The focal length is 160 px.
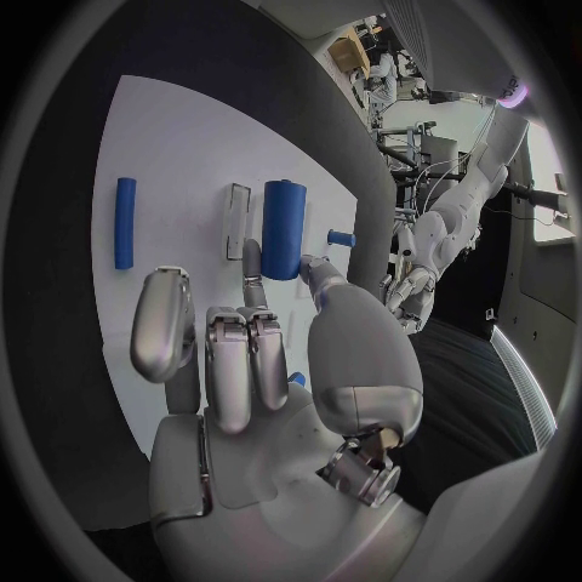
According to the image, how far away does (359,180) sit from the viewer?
1.004ft

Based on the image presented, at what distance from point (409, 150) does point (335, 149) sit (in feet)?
4.692

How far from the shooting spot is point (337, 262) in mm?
291

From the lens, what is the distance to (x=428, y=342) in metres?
1.314

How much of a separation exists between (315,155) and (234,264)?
0.171 metres

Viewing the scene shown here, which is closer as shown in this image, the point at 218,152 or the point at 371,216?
the point at 218,152

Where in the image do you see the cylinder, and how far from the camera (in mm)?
[281, 229], 113 mm

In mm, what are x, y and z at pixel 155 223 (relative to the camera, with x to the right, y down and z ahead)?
(-104, -42, 100)

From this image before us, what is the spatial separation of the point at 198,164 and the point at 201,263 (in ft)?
0.233

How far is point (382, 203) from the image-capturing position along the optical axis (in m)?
0.436

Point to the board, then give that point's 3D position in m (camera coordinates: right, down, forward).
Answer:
(169,135), at (-0.095, -0.101, 0.088)

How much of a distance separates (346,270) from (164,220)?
313mm

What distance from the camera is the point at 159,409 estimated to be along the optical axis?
0.115 metres

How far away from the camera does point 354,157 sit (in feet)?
0.913

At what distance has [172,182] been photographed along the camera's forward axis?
0.101 m

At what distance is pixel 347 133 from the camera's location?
246 millimetres

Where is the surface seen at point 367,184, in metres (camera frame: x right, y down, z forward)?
(0.199, -0.209, 0.341)

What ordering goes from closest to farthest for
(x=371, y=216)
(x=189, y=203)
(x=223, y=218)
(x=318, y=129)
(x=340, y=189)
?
(x=189, y=203) → (x=223, y=218) → (x=318, y=129) → (x=340, y=189) → (x=371, y=216)

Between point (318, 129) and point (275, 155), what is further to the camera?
point (318, 129)
